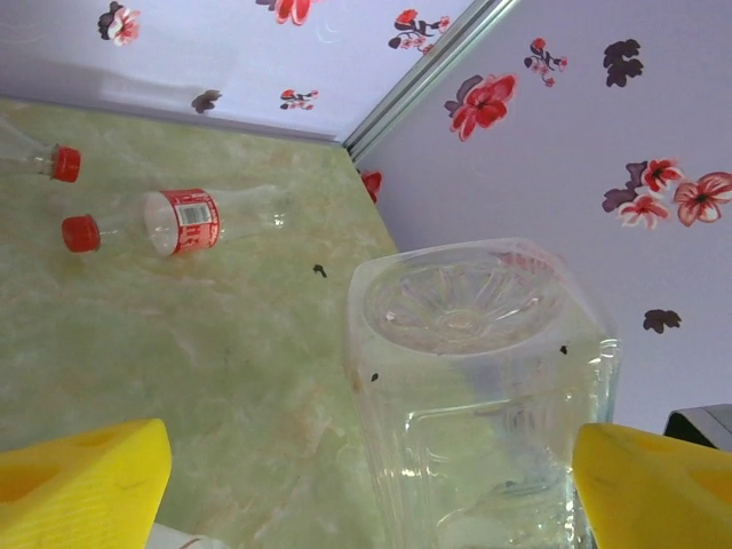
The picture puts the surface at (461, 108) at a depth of 0.712m.
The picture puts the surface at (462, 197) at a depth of 0.732m.
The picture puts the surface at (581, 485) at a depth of 0.092m.
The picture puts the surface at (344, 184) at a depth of 0.730m.
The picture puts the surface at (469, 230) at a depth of 0.733m.
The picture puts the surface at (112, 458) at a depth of 0.075m.
